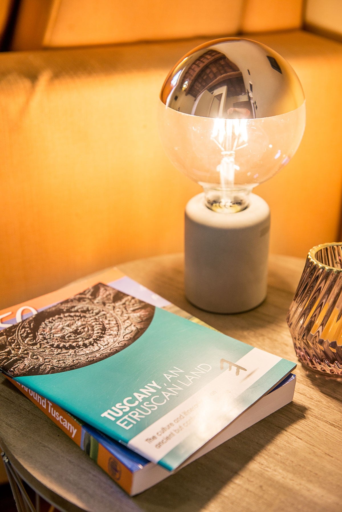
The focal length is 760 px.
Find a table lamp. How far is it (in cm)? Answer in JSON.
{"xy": [230, 160], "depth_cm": 64.6}
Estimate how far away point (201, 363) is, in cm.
56.1
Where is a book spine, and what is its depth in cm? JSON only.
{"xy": [81, 438], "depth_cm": 51.8}
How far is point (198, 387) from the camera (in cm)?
53.7
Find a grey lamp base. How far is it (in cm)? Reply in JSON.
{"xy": [227, 256], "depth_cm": 64.9}
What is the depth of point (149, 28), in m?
0.809
